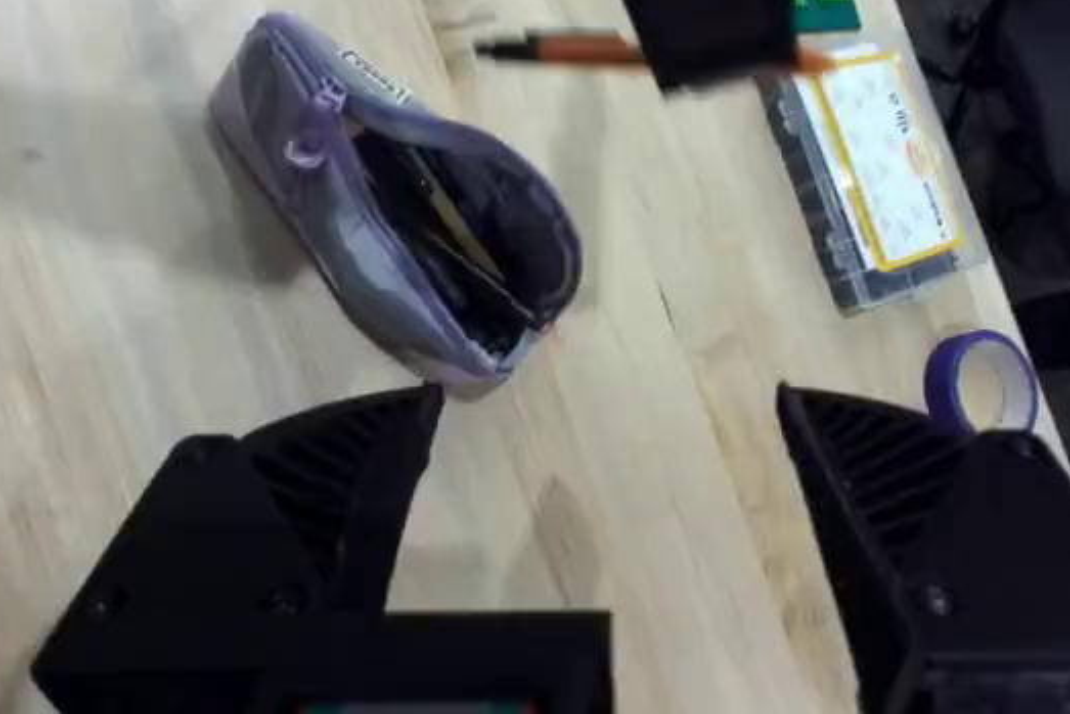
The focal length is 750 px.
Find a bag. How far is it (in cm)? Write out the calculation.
Pixel: (426, 219)
Endpoints: (226, 71), (543, 326)
Size in pixels = √((543 − 226)² + (326 − 71)²) = 407 px
Actual size ≈ 21.2 cm
Distance from the camera = focal length × actual size ÷ size in pixels = 750 × 21.2 ÷ 407 = 39.1 cm
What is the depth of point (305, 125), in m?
0.34
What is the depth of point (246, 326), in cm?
39.7
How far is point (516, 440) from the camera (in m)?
0.44
